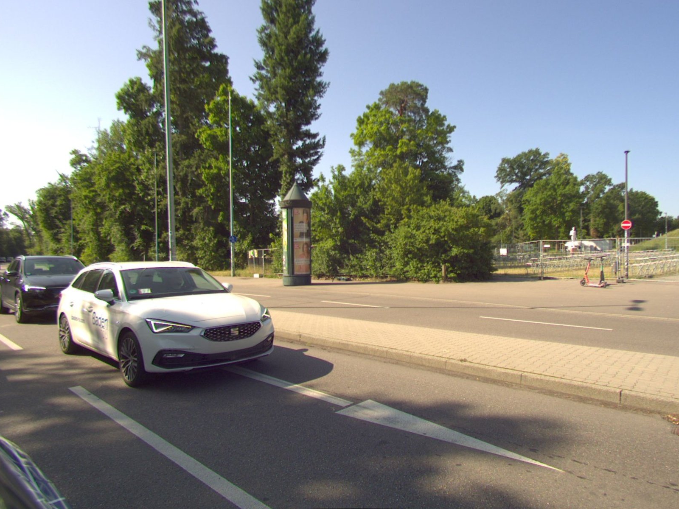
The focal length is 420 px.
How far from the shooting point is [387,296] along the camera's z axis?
16780 millimetres

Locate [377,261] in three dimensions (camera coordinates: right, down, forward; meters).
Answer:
(2.23, 0.42, 24.55)

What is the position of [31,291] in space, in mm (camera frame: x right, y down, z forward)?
(-7200, 842, 10237)

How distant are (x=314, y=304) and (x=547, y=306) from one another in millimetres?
7374

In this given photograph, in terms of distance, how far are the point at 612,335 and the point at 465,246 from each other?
13505 millimetres

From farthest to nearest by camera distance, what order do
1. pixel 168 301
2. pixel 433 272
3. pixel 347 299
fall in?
pixel 433 272
pixel 347 299
pixel 168 301

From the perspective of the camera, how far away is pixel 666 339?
752 cm

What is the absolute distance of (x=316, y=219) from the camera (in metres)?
27.5

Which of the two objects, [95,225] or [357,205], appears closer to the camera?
[357,205]

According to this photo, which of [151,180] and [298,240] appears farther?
[151,180]

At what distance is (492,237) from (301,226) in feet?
33.0

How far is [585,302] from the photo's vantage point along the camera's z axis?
1366 centimetres

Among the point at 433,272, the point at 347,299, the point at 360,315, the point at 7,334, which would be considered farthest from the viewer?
the point at 433,272

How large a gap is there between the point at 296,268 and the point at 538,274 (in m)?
14.4

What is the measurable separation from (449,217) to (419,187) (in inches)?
123

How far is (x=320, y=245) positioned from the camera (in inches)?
1200

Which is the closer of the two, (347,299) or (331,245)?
(347,299)

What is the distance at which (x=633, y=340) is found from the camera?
7.47 meters

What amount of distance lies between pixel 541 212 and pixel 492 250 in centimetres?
6094

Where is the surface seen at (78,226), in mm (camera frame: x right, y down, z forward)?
(-40701, -4283, 68007)

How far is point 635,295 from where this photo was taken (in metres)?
14.8

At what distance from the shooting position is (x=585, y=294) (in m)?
15.5

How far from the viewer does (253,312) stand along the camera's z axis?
18.2 feet
